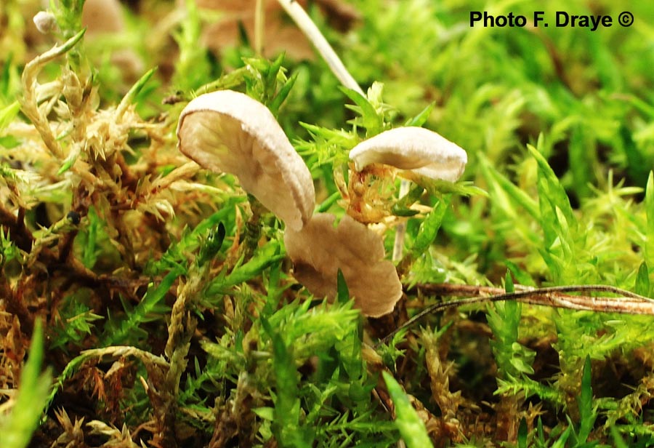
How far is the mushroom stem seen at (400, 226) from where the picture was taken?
6.6 centimetres.
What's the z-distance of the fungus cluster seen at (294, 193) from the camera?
5.3 centimetres.
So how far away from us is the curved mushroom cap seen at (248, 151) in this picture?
5.5 centimetres.
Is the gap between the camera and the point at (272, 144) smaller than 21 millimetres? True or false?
False.
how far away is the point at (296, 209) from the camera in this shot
5.5 centimetres.
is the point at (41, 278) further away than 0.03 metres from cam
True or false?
True.
